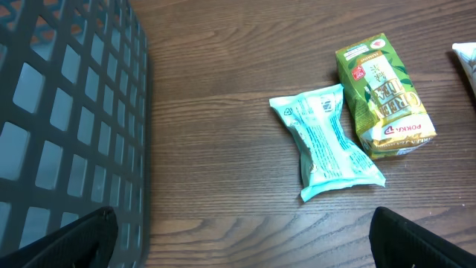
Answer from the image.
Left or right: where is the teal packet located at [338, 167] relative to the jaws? right
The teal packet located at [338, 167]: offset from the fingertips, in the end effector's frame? right 9.8 centimetres, down 6.2 centimetres and forward 12.8 centimetres
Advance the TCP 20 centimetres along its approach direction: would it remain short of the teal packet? no
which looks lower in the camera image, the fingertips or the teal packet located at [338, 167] the fingertips
